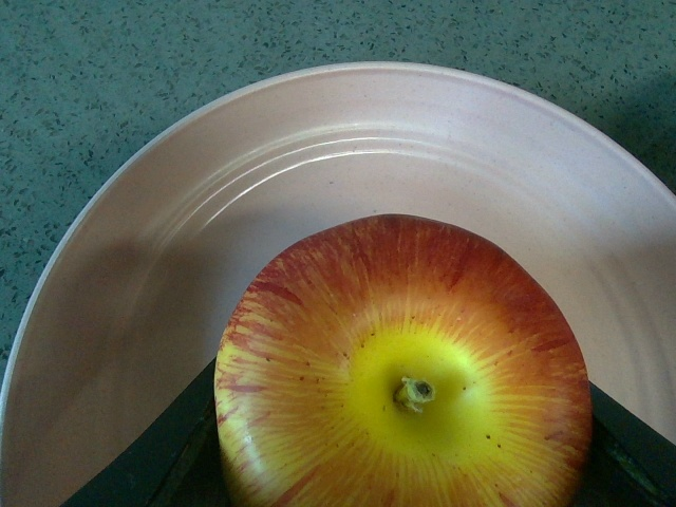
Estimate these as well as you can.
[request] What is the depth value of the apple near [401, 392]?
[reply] 7 centimeters
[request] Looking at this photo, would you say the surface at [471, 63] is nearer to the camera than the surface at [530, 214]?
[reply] No
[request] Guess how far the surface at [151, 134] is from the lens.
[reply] 16 centimeters
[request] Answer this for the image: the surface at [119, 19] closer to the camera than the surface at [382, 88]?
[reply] No
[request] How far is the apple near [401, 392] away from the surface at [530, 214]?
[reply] 10 centimeters
